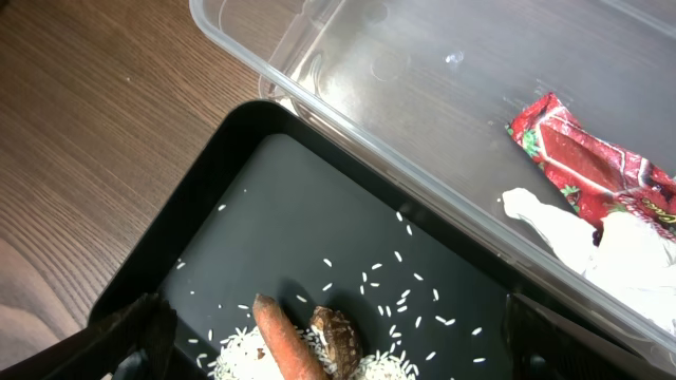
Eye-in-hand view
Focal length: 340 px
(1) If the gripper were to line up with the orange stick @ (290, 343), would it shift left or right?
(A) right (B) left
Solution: (B)
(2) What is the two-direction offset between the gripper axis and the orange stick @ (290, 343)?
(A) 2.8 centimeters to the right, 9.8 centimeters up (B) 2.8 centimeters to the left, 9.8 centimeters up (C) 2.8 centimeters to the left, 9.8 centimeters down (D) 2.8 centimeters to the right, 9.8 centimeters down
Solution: (C)
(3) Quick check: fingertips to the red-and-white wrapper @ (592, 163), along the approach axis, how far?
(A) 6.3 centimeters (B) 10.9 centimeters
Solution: (B)
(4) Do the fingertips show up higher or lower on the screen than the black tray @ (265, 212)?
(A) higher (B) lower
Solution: (B)
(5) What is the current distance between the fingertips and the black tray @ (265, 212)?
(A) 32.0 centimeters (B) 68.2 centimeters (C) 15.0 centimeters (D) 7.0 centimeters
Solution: (C)
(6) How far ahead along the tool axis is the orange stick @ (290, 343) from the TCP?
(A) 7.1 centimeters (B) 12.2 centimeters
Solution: (A)
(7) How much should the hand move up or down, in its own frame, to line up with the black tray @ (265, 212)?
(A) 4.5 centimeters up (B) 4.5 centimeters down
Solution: (B)
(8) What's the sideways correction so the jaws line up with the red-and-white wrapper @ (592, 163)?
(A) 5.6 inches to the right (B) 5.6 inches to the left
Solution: (A)
